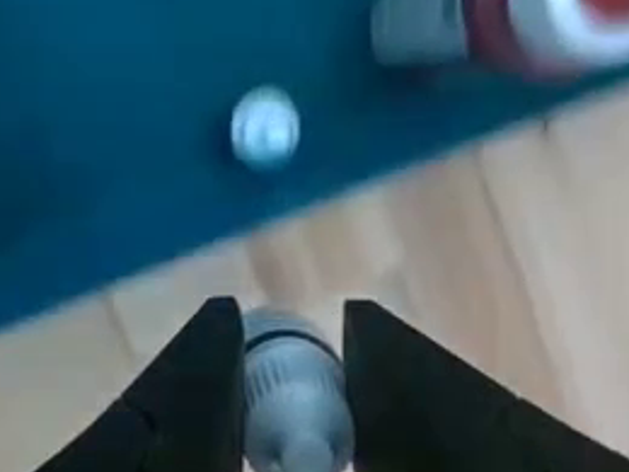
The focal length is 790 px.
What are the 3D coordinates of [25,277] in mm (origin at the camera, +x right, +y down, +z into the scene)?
(-81, 12, 213)

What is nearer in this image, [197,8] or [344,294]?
[197,8]

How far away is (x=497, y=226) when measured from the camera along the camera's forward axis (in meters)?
0.261

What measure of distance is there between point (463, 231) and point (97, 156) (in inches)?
4.62

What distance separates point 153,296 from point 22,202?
0.049 m

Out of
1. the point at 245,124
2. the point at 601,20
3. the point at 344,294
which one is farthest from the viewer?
the point at 344,294

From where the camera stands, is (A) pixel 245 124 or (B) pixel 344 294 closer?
(A) pixel 245 124

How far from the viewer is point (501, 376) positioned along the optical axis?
270 mm

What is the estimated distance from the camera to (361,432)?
0.095m

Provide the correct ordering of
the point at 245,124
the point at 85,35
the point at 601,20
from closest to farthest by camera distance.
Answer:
1. the point at 601,20
2. the point at 245,124
3. the point at 85,35

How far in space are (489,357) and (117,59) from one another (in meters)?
0.152

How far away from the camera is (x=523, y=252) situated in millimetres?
264

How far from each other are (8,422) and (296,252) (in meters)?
0.103

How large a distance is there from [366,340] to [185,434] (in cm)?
3.1

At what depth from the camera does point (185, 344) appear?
0.293ft

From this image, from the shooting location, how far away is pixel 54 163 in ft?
0.753

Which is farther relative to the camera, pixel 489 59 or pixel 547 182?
pixel 547 182

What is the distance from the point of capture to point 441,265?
0.259 metres

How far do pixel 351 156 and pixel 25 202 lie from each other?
0.330 ft

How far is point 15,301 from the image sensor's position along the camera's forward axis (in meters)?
0.178

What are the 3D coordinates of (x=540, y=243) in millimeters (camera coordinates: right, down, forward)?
(72, 2, 265)

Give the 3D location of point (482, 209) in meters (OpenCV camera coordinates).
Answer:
(0.052, -0.009, 0.259)

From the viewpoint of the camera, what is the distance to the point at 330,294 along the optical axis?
0.827ft
